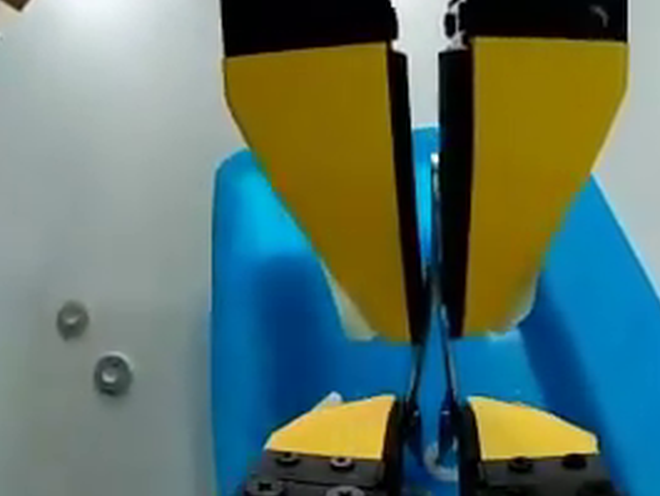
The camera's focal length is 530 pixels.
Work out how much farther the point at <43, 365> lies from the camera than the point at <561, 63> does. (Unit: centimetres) 13.1cm
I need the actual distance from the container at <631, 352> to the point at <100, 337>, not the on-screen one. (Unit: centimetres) 18.7cm
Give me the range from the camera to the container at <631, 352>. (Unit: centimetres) 13.4cm
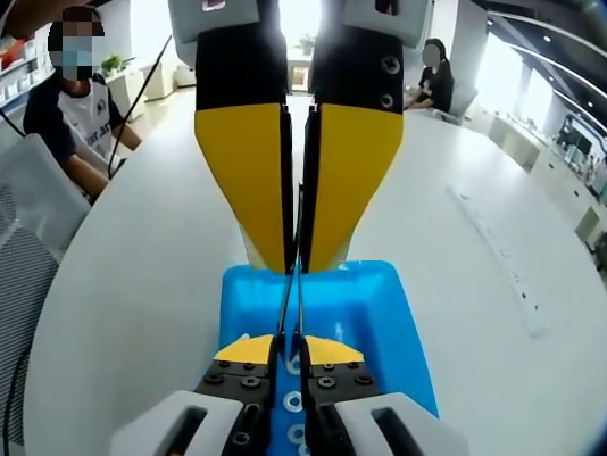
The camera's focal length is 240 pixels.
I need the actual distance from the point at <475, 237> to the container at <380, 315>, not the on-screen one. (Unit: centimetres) 22.7cm
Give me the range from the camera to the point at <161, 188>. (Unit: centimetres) 28.8cm
